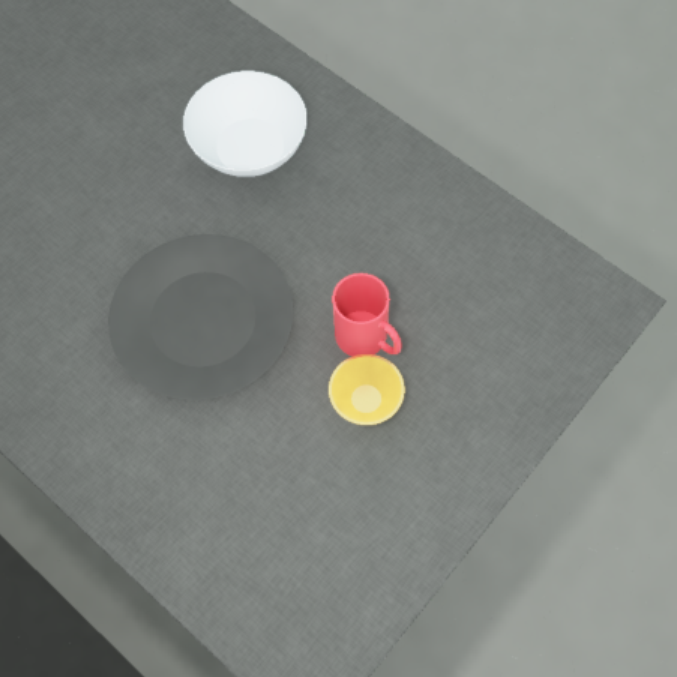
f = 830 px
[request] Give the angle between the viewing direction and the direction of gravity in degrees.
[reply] 24 deg
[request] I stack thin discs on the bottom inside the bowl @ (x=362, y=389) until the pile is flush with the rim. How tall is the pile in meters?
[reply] 0.040 meters
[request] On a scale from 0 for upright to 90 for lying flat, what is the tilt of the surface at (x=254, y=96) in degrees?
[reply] 35 deg
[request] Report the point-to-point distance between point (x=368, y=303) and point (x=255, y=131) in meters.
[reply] 0.375 meters
